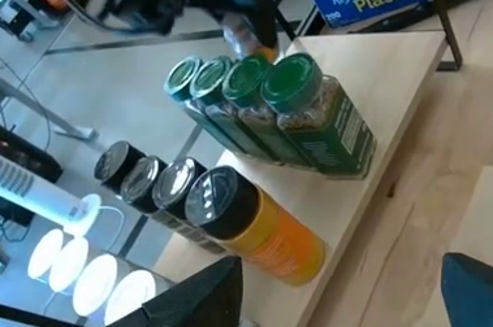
Which way, rightward or leftward in the camera's view, must the green-lidded jar at <320, 122> be slid to knock into the black lid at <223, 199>?
(A) leftward
(B) rightward
=> (A) leftward
Which way, right or left in the image, would the black lid be shoved if the green-lidded jar at <320, 122> were pushed straight into it?
(A) right
(B) left
=> (B) left
If the picture were flipped upside down, would the black lid be above the green-lidded jar at <320, 122>?
(A) yes
(B) no
=> (A) yes
If someone wants the gripper to back off from the small jar at <206, 88>, which way, left or right, should they move it in the camera's view?
(A) left
(B) right
=> (B) right
Cropping in from just one edge, from which edge, bottom or top, would the green-lidded jar at <320, 122> survive longer than the black lid?
(A) bottom
(B) top
=> (A) bottom
